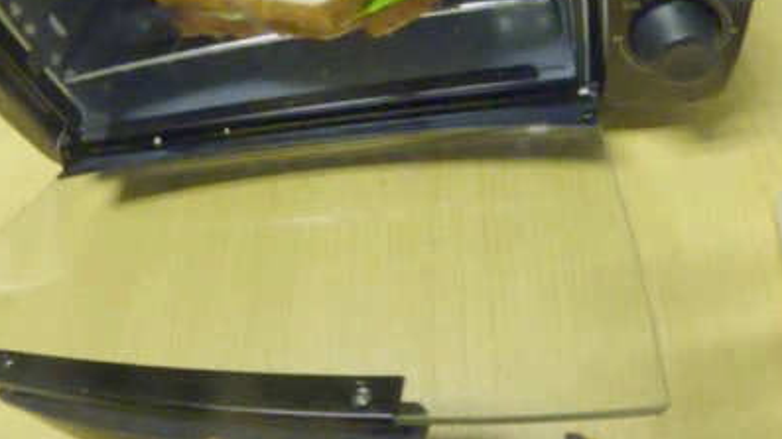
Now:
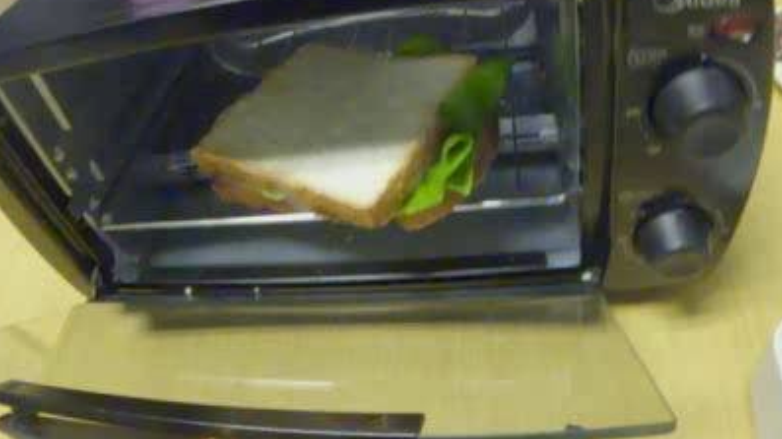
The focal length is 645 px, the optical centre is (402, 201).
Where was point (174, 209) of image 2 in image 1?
[138, 58]
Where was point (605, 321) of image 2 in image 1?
[610, 153]
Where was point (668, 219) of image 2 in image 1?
[666, 11]
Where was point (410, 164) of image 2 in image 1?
out of view
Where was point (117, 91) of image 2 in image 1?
out of view
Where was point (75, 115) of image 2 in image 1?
out of view
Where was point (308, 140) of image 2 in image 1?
out of view
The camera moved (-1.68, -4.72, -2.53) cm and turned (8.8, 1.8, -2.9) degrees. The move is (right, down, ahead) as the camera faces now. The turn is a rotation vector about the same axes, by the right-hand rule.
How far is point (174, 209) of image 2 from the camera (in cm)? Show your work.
Same point in image 1: (138, 58)
Lens distortion: too large to triangulate
Estimated depth ≈ 34.6 cm
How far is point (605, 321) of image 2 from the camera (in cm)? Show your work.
Same point in image 1: (610, 153)
Lens distortion: too large to triangulate
Estimated depth ≈ 30.0 cm
